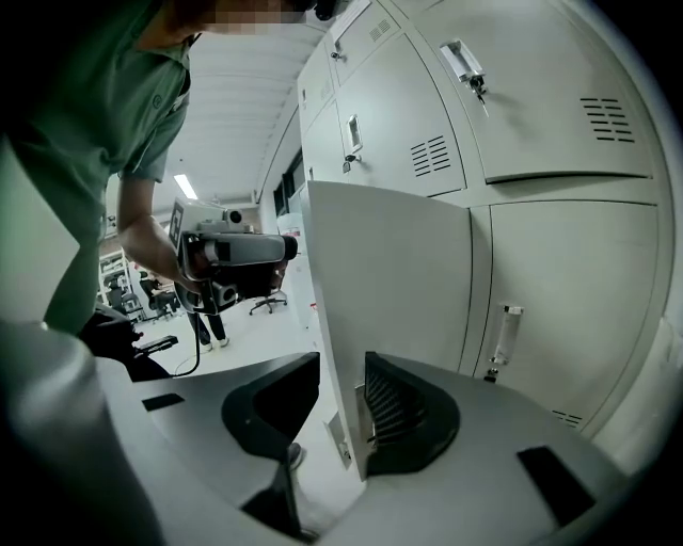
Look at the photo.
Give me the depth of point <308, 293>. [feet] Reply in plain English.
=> 5.9 ft or so.
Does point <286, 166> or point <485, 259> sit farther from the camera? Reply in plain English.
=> It's point <286, 166>.
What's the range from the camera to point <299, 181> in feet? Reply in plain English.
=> The camera is 8.8 ft from point <299, 181>.
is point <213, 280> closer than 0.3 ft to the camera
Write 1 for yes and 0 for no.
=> 0
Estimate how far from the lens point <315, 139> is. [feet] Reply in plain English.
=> 1.7 ft, roughly.
